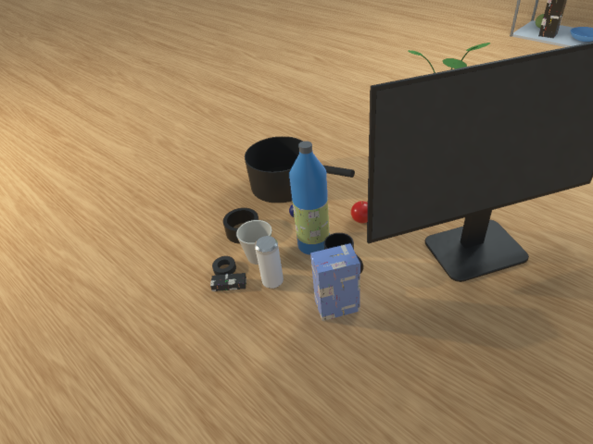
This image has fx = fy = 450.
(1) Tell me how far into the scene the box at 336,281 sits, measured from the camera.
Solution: 37.6 inches
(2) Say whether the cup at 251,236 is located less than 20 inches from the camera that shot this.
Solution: no
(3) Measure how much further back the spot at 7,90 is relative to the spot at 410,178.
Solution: 49.5 inches
